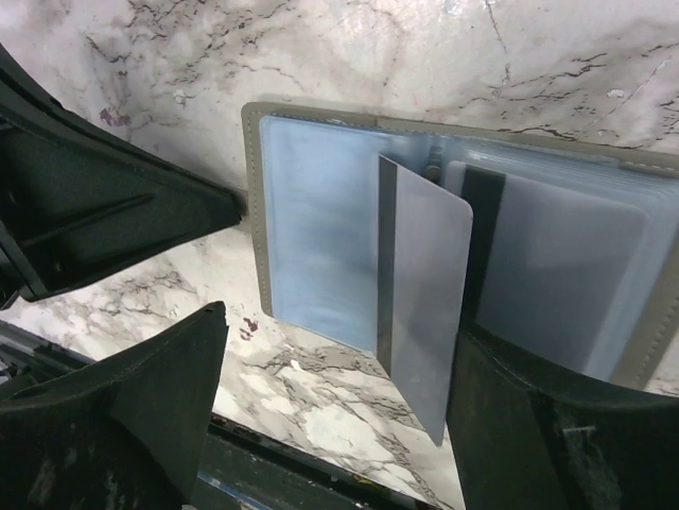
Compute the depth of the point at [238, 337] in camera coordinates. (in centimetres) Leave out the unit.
24.7
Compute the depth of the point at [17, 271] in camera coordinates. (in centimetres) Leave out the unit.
15.3
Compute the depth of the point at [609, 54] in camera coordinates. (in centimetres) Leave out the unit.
10.7
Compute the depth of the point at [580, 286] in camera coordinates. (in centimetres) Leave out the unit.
13.1
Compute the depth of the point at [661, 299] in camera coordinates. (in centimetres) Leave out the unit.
12.3
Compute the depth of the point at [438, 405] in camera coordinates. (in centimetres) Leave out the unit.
13.1
